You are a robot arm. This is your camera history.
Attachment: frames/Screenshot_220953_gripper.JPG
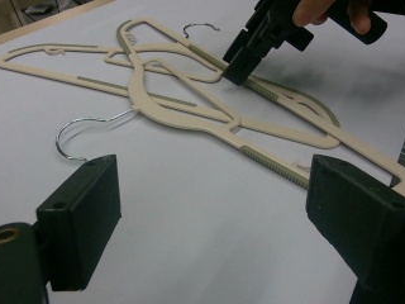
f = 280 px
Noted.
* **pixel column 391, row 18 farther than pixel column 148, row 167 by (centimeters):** 23.1
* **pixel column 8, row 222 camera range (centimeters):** 18.7
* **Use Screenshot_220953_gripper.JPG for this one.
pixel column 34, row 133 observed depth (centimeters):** 25.2
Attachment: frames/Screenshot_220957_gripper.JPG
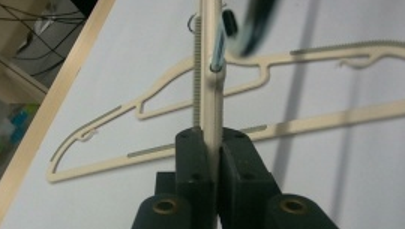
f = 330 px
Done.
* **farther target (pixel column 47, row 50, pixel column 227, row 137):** pixel column 47, row 50
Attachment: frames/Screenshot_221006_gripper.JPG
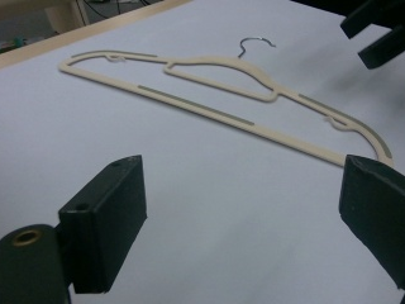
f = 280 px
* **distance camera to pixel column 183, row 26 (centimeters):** 46.6
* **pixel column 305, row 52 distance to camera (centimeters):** 39.6
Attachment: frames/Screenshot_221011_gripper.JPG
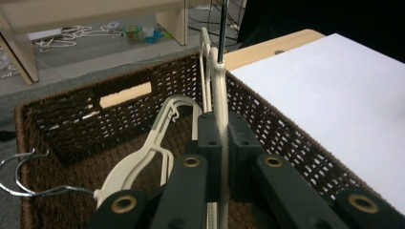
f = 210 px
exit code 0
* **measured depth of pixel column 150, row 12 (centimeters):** 151.7
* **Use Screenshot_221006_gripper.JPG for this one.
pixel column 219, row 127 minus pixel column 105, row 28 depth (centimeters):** -21.9
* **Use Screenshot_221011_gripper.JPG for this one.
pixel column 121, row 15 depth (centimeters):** 143.3
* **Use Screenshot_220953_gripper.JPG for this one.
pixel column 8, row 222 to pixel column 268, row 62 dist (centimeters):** 32.0
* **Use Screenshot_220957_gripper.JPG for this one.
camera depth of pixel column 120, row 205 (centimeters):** 31.8
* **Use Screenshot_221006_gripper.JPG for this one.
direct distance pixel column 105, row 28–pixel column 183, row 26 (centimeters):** 15.2
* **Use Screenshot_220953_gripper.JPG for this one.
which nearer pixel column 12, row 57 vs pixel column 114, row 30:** pixel column 12, row 57
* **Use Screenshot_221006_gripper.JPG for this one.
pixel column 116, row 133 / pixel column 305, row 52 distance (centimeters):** 29.3
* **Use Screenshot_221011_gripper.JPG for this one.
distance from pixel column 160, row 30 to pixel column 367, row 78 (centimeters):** 175.9
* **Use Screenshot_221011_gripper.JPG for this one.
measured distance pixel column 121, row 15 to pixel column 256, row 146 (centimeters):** 163.3
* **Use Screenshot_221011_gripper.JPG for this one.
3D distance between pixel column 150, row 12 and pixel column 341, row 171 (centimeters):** 162.5
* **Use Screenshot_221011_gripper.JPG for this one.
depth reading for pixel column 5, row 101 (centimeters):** 128.0
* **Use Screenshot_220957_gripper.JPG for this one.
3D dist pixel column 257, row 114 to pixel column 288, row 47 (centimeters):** 7.7
